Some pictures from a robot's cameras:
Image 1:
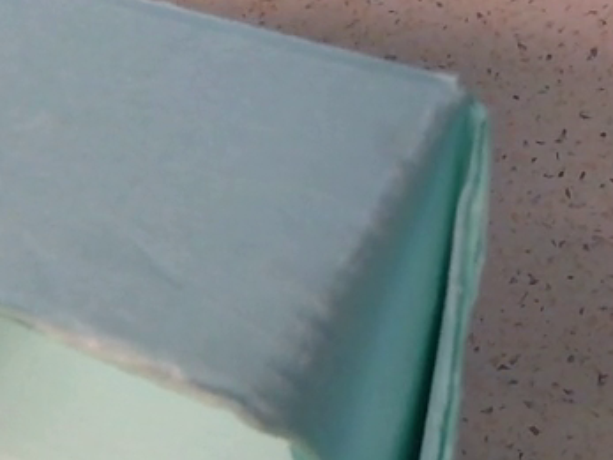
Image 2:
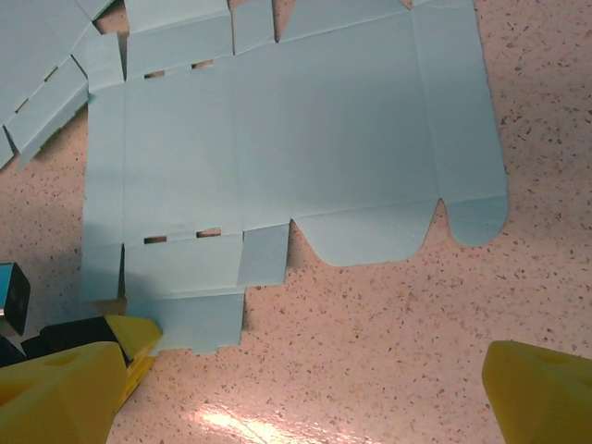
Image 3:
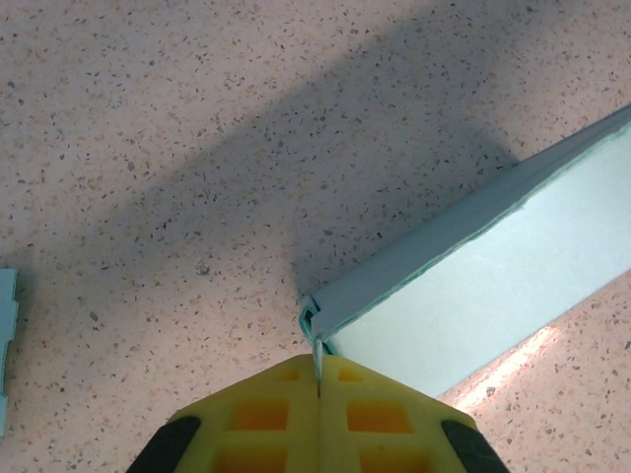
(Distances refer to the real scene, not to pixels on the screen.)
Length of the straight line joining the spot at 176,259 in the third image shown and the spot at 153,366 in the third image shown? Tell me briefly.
Roughly 5.9 cm.

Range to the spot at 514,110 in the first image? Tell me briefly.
23.0 cm.

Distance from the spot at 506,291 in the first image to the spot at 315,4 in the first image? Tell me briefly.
About 14.9 cm.

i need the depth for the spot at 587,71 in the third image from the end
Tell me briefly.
I'd say 22.8 cm.

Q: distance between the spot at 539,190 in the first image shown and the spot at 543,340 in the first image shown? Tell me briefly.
roughly 5.0 cm

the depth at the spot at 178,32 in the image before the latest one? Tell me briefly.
About 32.0 cm.

